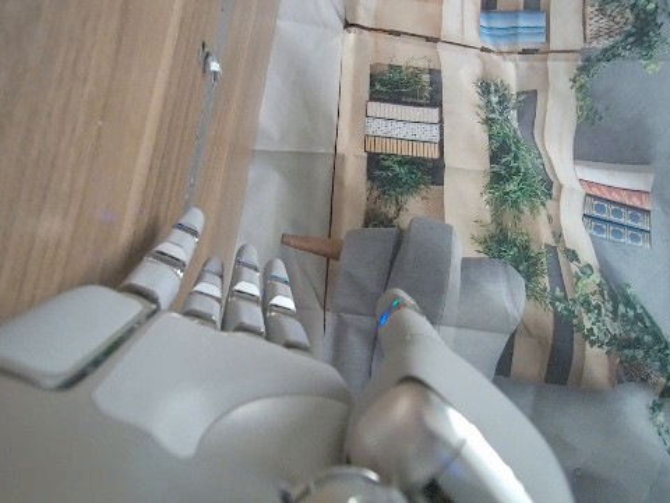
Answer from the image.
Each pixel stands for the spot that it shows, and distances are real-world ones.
the point at [588, 50] to the point at [607, 187] straight line ... 9 inches
the point at [607, 187] depth ... 24 inches
the point at [588, 50] z distance from camera ... 24 inches
